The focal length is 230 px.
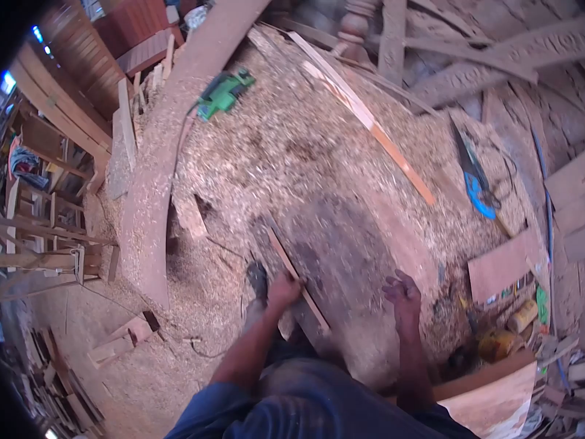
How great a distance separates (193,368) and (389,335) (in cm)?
140.0

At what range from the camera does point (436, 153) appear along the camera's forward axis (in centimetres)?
64.9

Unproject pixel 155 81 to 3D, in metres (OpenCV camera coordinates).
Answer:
(-0.946, -0.917, 1.079)

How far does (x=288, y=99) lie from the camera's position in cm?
79.1

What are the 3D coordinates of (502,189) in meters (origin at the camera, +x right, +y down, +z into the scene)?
(0.799, -0.124, 0.572)

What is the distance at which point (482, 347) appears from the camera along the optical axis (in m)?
0.556

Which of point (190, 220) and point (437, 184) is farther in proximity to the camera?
point (190, 220)

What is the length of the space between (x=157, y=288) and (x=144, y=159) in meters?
0.644

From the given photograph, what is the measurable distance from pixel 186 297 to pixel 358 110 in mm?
1415

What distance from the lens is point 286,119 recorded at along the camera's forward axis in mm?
767

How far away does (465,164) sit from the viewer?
0.619 metres

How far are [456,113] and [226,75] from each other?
39.07 inches

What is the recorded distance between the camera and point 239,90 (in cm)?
74.1

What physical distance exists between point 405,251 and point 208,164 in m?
0.768

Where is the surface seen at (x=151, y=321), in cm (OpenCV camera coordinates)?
(-97.8, 67.4, 118.9)

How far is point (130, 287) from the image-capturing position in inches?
51.37

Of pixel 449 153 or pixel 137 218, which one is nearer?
pixel 449 153

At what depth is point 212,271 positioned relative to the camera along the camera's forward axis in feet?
4.040

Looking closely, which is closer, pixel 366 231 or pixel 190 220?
pixel 366 231

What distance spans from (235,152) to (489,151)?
3.402ft

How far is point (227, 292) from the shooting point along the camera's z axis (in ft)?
4.291
